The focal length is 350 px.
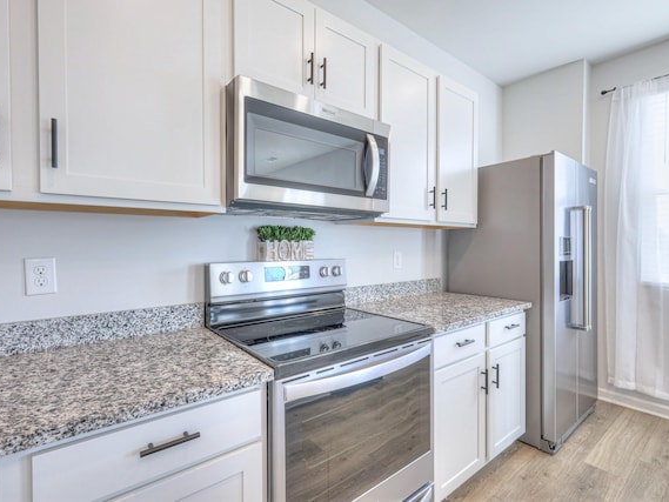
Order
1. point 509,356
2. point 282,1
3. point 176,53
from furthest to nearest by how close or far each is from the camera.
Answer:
1. point 509,356
2. point 282,1
3. point 176,53

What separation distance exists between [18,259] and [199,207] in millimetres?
600

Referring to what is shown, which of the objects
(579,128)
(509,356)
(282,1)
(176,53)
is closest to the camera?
(176,53)

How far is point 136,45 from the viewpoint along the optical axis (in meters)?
1.06

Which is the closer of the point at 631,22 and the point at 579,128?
the point at 631,22

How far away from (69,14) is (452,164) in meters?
1.90

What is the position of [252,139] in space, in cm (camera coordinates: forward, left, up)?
(124, 29, 40)

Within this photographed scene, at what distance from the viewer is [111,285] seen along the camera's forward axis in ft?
4.18

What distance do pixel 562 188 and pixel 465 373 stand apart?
1271mm

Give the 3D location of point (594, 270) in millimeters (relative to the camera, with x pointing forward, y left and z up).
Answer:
(2579, -1863, -144)

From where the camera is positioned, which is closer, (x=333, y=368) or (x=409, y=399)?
(x=333, y=368)

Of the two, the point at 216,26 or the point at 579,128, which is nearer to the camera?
the point at 216,26

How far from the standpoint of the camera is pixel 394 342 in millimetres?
1357

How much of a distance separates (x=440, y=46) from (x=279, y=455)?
2.78 m

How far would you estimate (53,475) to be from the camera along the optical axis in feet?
2.29

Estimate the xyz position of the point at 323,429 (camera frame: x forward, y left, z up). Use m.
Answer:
(1.13, 0.04, -0.58)

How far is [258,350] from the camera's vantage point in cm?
116

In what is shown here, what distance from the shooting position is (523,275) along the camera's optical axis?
2.20 meters

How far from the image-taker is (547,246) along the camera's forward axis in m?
2.09

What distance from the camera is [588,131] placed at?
282cm

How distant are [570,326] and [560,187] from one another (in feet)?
2.83

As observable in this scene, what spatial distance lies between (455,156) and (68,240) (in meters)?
2.03

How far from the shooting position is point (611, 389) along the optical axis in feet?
9.10
